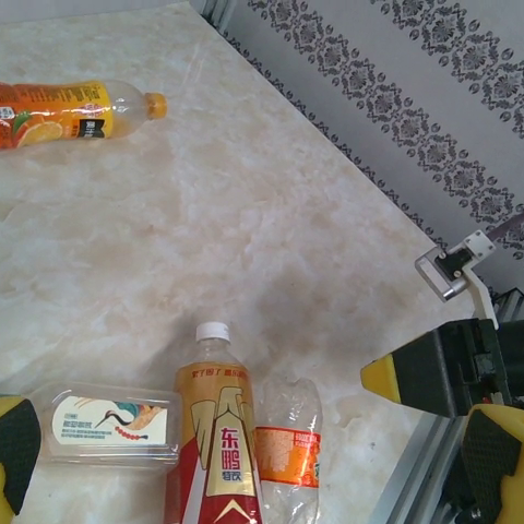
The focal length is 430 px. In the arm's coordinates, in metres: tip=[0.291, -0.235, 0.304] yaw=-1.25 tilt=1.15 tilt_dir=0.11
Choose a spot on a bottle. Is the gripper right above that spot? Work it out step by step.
Bottle: pixel (18, 115)
Spot straight below the gripper: below the image
Gap right in the image ≈ -0.142 m
Gap up in the image ≈ 0.330 m
Image right, in the arm's axes = (cos(yaw), sin(yaw)) = (cos(-1.25), sin(-1.25)) = (0.315, -0.949)
Image up, in the arm's axes = (-sin(yaw), cos(yaw)) = (0.949, 0.315)
Move = gap right × image right + gap up × image up = -0.142 × (0.315, -0.949) + 0.330 × (0.949, 0.315) = (0.268, 0.239) m
Target = tip + move = (0.291, -0.235) + (0.268, 0.239) = (0.559, 0.004) m
Distance to move = √(0.268² + 0.239²) = 0.359 m
Lined up (within 0.02 m)? 0.359 ≥ 0.02, so no
